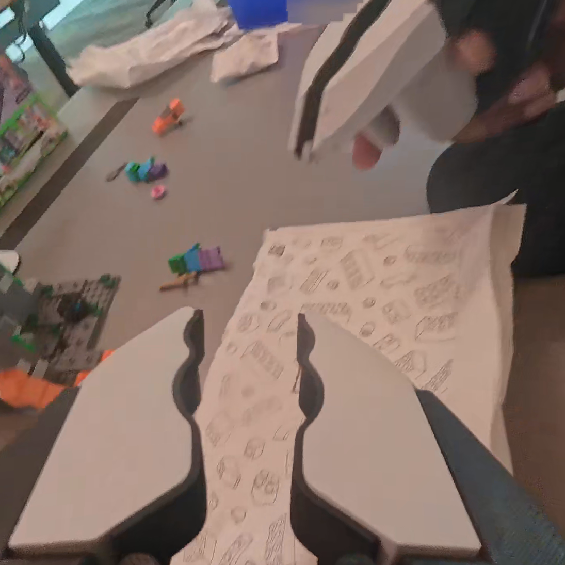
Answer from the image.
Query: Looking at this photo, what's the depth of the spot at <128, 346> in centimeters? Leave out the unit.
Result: 10
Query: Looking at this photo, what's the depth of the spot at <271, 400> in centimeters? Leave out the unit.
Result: 22
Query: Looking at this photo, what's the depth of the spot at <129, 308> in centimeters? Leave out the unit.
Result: 32
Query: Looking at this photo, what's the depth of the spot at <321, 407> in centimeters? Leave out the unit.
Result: 8
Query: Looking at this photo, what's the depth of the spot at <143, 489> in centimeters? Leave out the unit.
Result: 6
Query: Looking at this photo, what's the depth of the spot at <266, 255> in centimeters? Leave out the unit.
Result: 30
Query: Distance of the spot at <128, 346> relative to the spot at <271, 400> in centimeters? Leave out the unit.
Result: 13
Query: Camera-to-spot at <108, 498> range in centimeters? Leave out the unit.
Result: 6
